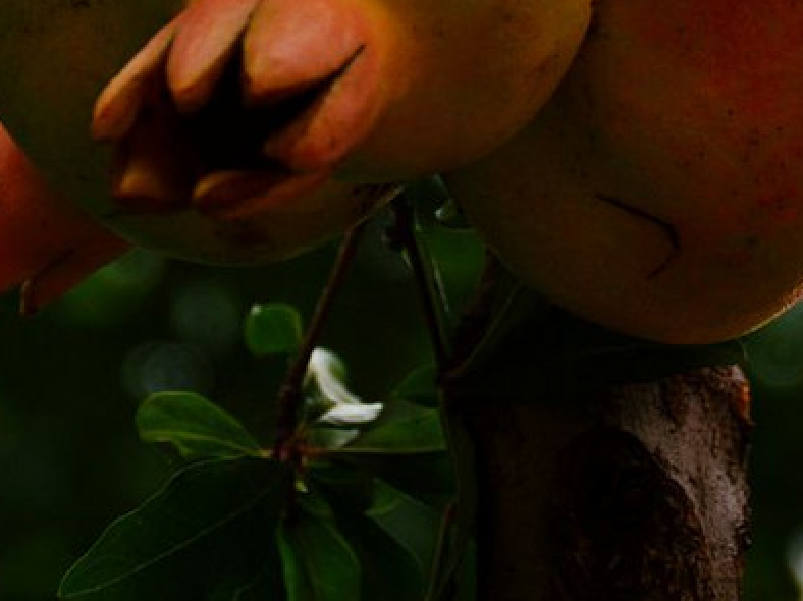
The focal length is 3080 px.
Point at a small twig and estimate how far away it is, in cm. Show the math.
Location: (306, 349)
Endpoints: (276, 459), (355, 223)
Apparent span = sqrt((355 - 276)^2 + (459 - 223)^2) = 249 px
Physical span: about 4.8 cm
Depth = focal length * physical span / apparent span = 3080 * 4.8 / 249 = 59.4 cm
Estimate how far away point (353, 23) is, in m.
0.425
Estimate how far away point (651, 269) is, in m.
0.480
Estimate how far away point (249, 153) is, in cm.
43.0
